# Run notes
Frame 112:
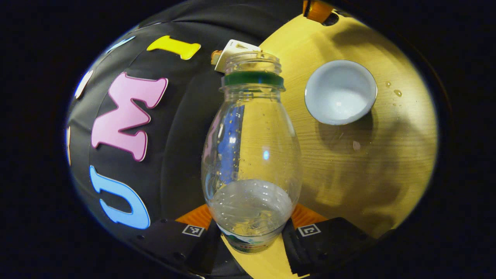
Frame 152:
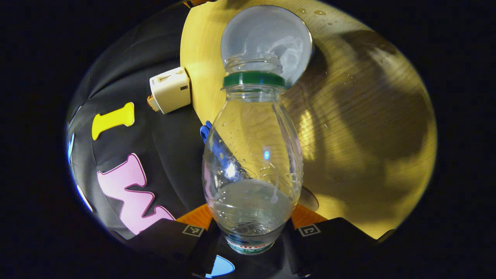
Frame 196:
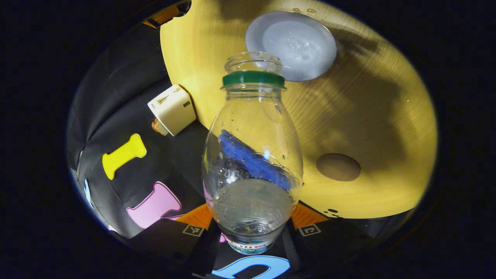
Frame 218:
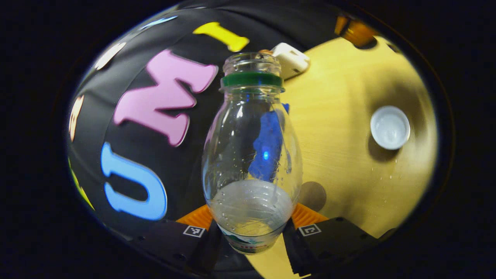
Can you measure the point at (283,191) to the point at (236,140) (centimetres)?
5 centimetres
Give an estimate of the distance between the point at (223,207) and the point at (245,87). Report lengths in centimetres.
9 centimetres
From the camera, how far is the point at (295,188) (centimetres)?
7 centimetres
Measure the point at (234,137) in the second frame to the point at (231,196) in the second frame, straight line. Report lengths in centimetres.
4 centimetres
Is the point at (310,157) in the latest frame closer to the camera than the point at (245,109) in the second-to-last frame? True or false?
false
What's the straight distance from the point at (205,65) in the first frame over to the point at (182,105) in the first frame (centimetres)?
23 centimetres
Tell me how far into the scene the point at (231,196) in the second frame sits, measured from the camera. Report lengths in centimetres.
7 centimetres
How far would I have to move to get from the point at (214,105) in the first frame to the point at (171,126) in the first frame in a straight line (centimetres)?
20 centimetres
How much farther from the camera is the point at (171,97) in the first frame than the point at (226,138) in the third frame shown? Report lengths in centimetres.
31 centimetres
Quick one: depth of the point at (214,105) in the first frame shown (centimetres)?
47 centimetres
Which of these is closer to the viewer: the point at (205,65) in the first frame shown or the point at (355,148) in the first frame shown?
the point at (355,148) in the first frame shown
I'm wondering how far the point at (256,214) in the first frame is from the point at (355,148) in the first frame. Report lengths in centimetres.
13 centimetres
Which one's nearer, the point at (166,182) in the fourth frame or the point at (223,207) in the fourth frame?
the point at (223,207) in the fourth frame
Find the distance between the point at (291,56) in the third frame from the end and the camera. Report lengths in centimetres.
6 centimetres
